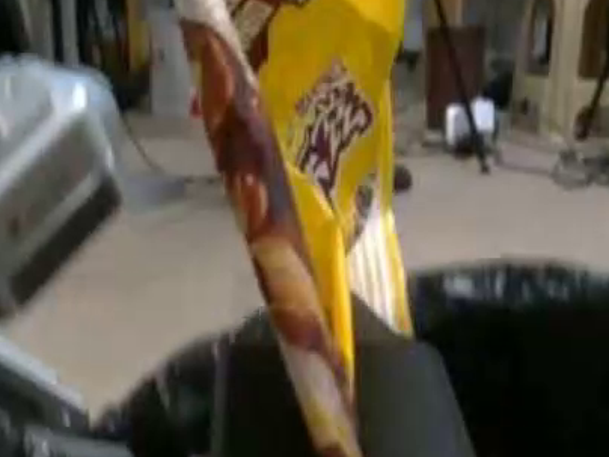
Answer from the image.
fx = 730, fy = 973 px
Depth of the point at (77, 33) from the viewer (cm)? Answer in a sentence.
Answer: From the viewpoint of this photo, the point at (77, 33) is 318.9 cm away.
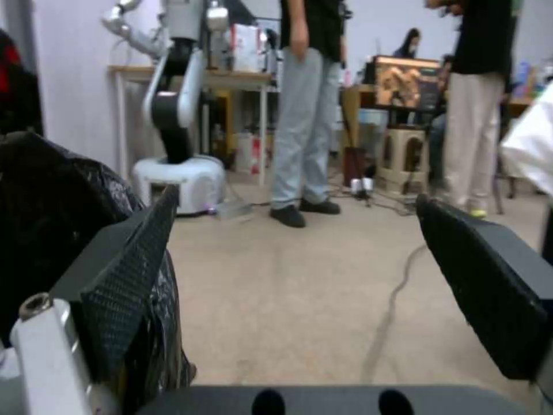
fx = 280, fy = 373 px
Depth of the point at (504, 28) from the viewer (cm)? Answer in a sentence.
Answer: From the viewpoint of this photo, the point at (504, 28) is 150.1 cm away.
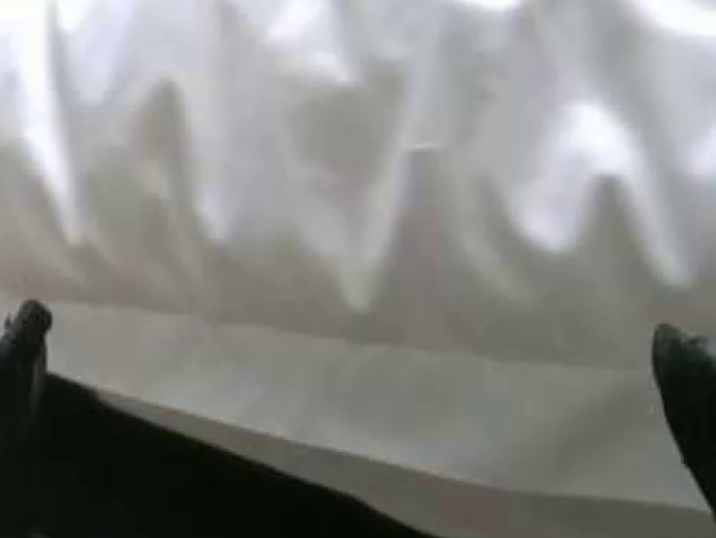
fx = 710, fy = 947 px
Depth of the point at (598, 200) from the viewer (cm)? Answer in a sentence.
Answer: From the viewpoint of this photo, the point at (598, 200) is 24.5 cm away.
